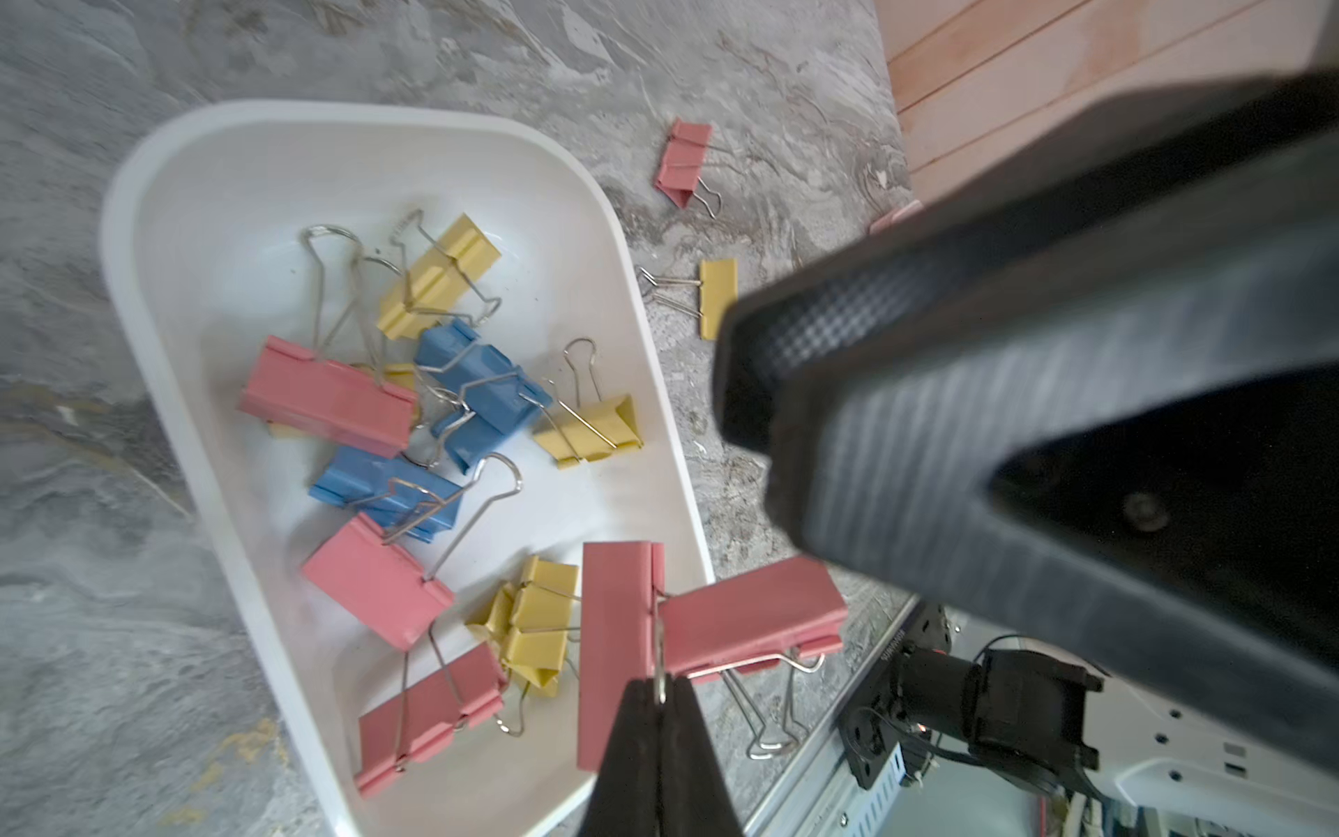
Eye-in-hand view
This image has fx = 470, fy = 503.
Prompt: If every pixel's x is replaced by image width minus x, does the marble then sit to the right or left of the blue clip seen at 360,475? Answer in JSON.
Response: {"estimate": "right"}

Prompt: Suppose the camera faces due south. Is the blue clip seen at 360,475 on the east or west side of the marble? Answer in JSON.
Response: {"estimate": "west"}

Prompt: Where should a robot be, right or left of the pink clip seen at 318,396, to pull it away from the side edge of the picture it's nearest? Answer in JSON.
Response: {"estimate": "right"}

